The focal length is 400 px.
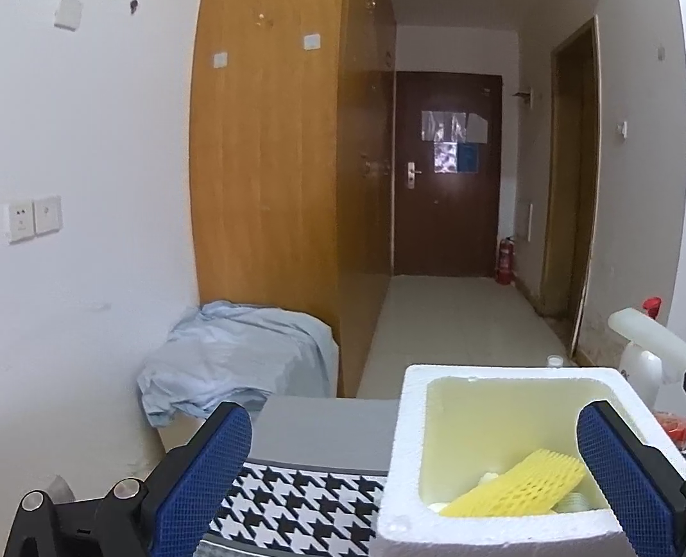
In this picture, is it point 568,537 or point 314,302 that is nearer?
point 568,537

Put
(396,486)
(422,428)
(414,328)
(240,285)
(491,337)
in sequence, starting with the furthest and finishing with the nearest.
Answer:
(414,328)
(491,337)
(240,285)
(422,428)
(396,486)

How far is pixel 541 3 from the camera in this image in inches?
91.49

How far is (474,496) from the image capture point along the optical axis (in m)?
0.252

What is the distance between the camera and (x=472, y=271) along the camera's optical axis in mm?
3814

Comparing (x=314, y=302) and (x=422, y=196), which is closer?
(x=314, y=302)

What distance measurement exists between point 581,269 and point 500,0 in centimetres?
228.6

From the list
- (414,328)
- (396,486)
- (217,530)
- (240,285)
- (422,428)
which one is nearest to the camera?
(396,486)

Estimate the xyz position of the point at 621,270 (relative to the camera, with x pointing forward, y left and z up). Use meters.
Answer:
(1.509, -1.284, 0.046)

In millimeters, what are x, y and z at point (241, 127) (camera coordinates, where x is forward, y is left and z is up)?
(1344, 387, 546)

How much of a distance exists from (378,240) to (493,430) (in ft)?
8.118

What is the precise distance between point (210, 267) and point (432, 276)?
2.778 m

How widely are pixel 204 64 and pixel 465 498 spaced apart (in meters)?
1.576

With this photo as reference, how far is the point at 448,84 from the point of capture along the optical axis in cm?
339.4

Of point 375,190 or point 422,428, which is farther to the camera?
point 375,190

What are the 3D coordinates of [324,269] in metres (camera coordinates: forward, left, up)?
(1.430, 0.068, 0.033)

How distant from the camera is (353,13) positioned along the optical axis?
1.363 metres

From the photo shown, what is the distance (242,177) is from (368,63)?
1.002 meters

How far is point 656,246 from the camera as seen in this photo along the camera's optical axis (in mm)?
1209

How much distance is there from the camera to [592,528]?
127 mm

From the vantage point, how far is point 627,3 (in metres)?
1.148

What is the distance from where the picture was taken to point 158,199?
49.28 inches

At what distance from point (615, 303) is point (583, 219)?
0.779m
